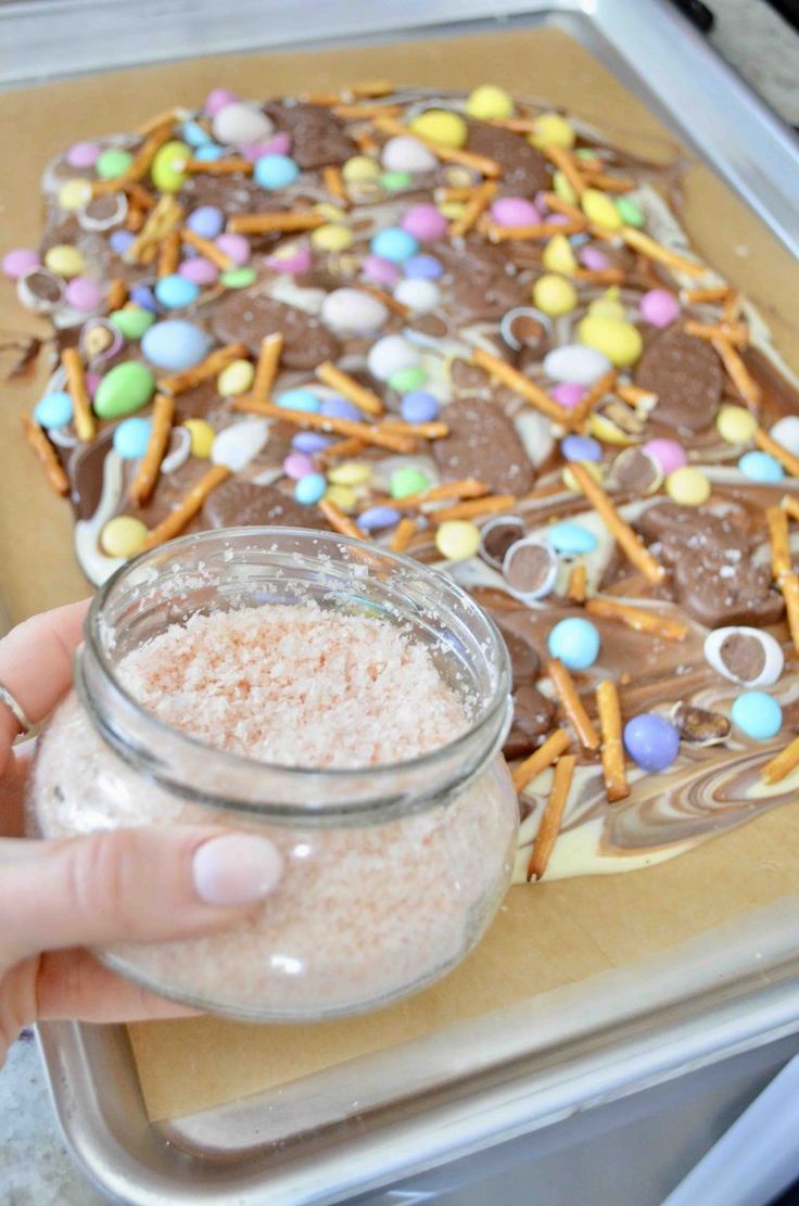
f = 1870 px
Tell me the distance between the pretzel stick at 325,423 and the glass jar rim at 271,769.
24.9 centimeters.
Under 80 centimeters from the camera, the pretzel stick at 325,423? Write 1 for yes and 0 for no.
1
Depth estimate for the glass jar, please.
28.7 centimeters.
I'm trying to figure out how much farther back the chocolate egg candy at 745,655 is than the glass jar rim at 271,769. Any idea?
18.5 centimeters.
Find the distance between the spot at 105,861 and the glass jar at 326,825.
3.4 centimeters.
